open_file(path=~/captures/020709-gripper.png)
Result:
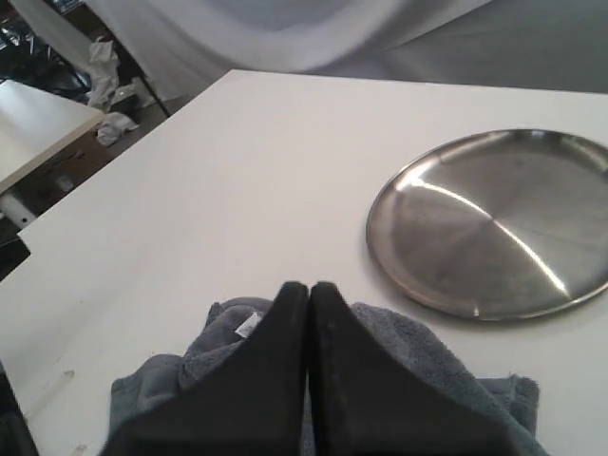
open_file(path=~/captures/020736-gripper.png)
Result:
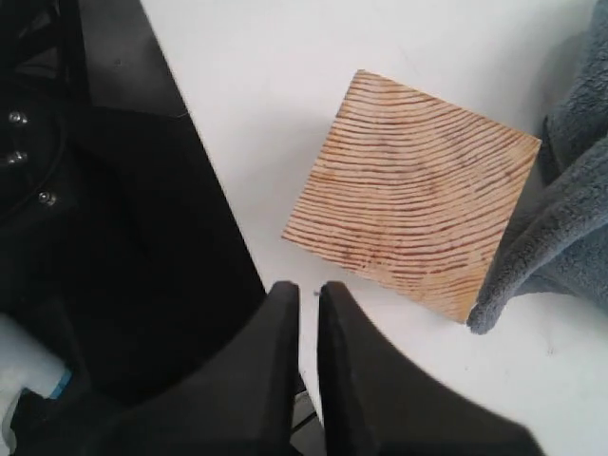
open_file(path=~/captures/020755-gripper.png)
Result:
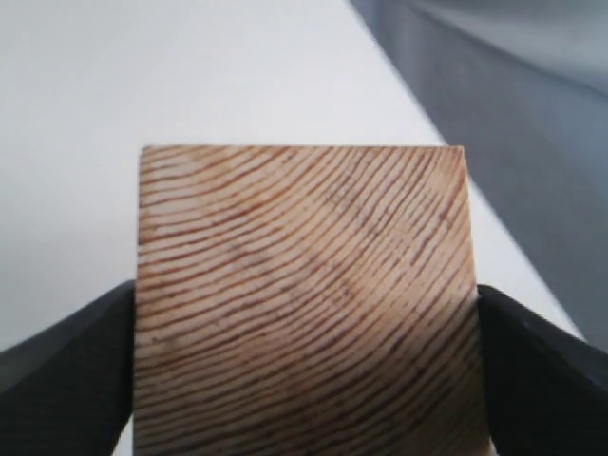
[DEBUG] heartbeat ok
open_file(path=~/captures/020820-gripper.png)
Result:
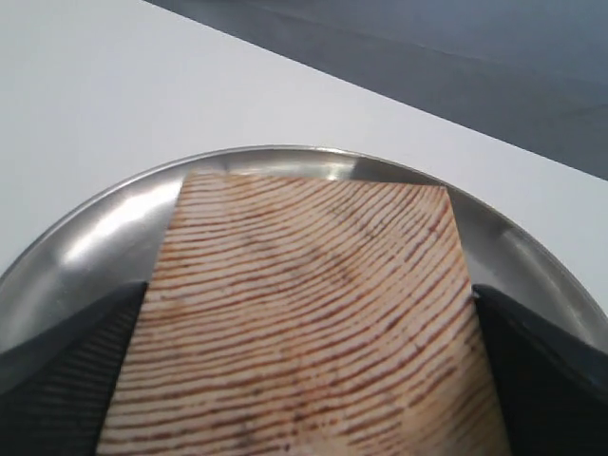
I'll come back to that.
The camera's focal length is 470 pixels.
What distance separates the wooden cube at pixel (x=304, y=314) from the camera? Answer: Approx. 10.1 centimetres.
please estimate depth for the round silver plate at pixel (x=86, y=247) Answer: Approx. 21.5 centimetres.
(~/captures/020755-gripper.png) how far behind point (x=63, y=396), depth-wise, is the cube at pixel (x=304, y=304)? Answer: Approx. 2.5 centimetres.
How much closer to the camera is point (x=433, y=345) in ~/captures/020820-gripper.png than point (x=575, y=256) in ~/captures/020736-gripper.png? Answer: 12.8 centimetres.
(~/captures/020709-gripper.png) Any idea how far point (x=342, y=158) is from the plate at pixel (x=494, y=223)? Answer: Approx. 26.0 centimetres.
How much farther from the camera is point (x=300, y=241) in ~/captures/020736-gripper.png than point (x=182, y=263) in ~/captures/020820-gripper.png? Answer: 8.4 centimetres.
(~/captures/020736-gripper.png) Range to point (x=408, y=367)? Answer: Approx. 7.7 centimetres.
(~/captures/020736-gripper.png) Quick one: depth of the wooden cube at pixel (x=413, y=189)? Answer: Approx. 18.5 centimetres.
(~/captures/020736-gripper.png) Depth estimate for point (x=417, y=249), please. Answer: Approx. 18.2 centimetres.
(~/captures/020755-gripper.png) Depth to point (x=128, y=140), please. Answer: Approx. 41.3 centimetres.
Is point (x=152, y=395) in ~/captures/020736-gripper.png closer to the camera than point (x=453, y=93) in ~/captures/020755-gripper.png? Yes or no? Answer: Yes.
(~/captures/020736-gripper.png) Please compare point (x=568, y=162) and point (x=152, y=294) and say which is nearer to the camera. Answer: Point (x=568, y=162).
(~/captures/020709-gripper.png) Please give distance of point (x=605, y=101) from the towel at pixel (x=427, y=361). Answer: Approx. 41.8 centimetres.
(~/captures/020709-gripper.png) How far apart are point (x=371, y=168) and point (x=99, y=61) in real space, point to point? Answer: Approx. 334.5 centimetres.
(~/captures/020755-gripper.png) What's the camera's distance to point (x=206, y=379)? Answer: Approx. 9.3 centimetres.
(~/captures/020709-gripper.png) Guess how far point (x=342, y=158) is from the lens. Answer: Approx. 68.3 centimetres.
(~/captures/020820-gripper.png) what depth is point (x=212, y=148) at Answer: Approx. 30.3 centimetres.
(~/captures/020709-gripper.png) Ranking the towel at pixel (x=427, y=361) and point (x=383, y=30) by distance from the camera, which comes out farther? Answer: Point (x=383, y=30).
